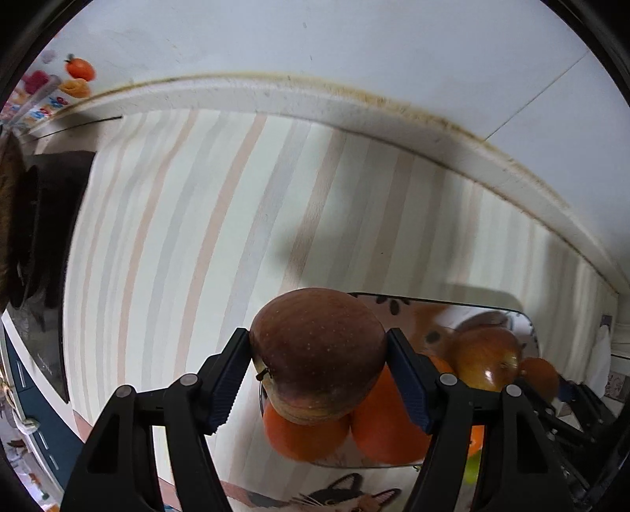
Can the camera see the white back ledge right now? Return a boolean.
True
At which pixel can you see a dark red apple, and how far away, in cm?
(319, 346), 9.0 cm
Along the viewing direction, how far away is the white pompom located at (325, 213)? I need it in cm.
No white pompom in view.
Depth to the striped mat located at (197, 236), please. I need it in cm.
19.7 cm.
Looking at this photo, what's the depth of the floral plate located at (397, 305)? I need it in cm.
17.2 cm.
